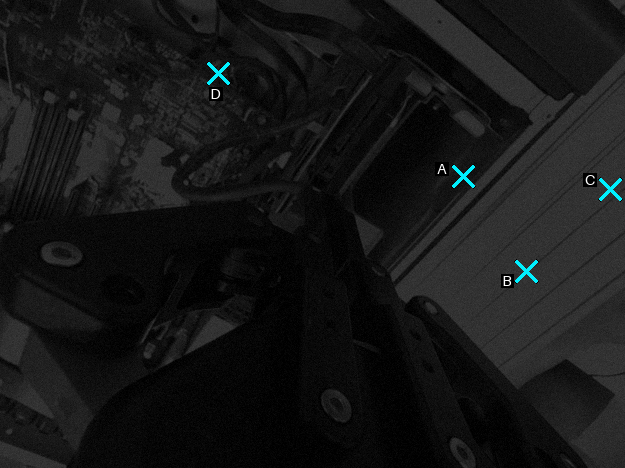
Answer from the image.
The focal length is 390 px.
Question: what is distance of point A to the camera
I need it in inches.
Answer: About 7.8 in.

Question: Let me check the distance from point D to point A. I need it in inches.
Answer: About 8.0 in.

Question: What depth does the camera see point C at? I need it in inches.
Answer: About 13.4 in.

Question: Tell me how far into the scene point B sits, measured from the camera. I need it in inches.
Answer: About 15.2 in.

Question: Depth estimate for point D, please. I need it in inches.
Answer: About 11.7 in.

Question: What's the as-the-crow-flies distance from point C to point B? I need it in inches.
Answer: About 4.1 in.

